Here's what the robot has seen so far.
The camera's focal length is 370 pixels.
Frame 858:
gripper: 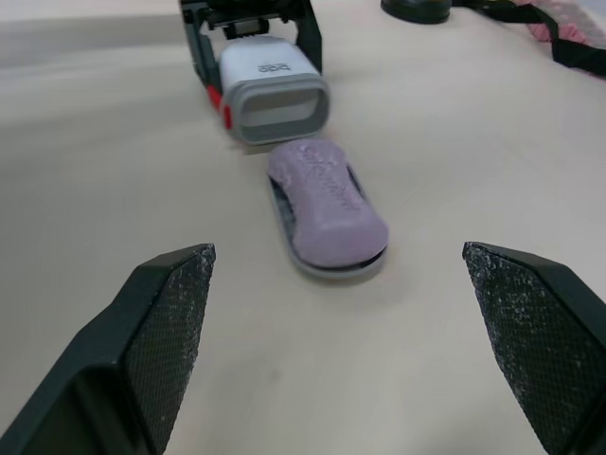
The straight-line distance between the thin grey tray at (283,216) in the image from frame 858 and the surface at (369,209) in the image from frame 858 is 4.6 centimetres.
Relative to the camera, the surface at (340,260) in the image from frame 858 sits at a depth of 17.8 centimetres.
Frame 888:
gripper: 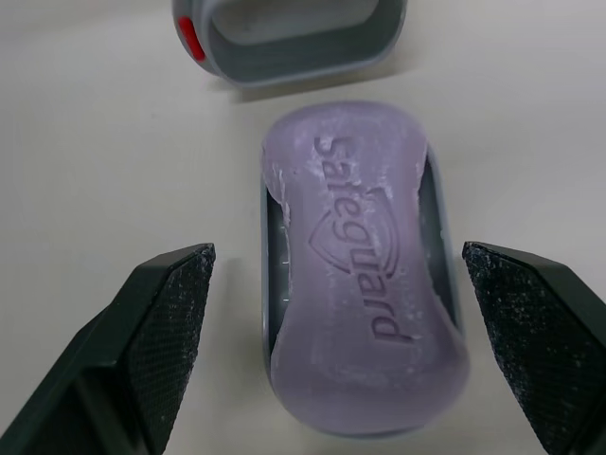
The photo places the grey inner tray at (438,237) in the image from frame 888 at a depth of 10.7 centimetres.
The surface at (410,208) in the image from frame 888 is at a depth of 9.1 centimetres.
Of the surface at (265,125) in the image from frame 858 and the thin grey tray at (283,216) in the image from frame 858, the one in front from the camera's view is the thin grey tray at (283,216) in the image from frame 858.
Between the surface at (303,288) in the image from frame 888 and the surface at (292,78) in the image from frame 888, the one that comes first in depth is the surface at (303,288) in the image from frame 888.
